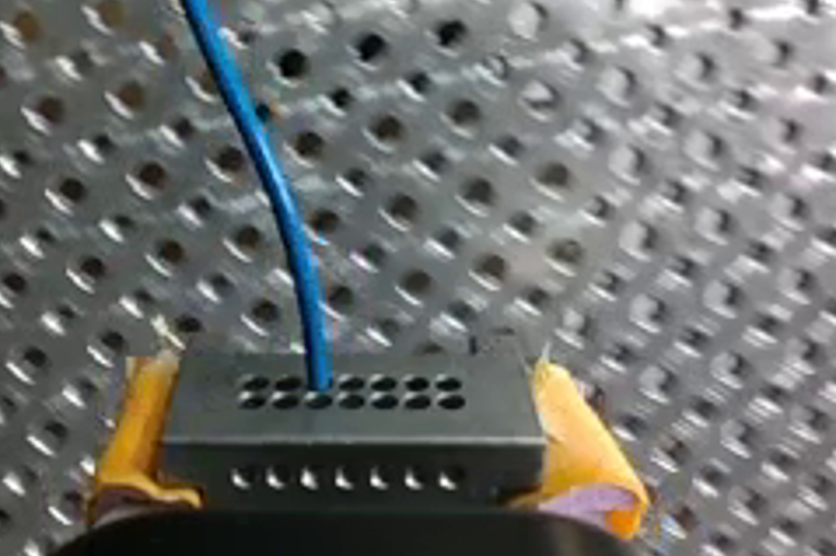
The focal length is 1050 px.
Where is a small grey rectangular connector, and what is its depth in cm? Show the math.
Pixel: (421, 431)
Edge pixels: (164, 437), (538, 420)
Size in the image = √((538 − 164)² + (437 − 420)²) = 374 px
Physical size ≈ 4.0 cm
Depth = focal length × physical size / size in the image = 1050 × 4.0 / 374 = 11.2 cm
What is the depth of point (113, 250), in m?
0.26
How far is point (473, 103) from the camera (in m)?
0.26
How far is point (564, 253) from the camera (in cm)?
27.3
